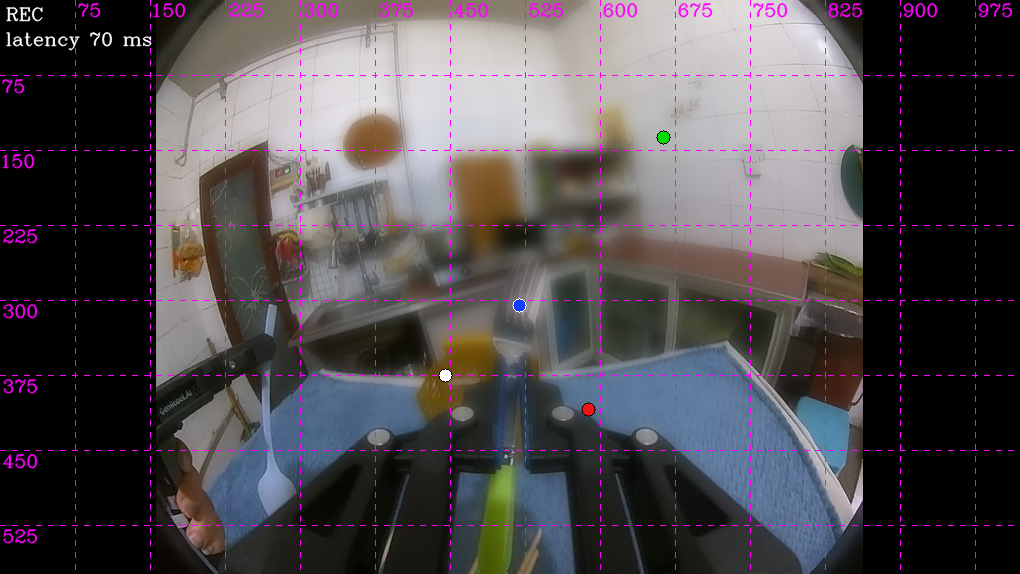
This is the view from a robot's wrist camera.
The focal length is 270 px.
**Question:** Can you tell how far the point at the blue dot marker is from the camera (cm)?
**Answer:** 14.6

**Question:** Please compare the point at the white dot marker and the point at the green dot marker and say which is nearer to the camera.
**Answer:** point at the white dot marker

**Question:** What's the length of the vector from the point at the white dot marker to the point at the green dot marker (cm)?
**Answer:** 171.2

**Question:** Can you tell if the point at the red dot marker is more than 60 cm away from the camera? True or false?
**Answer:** false

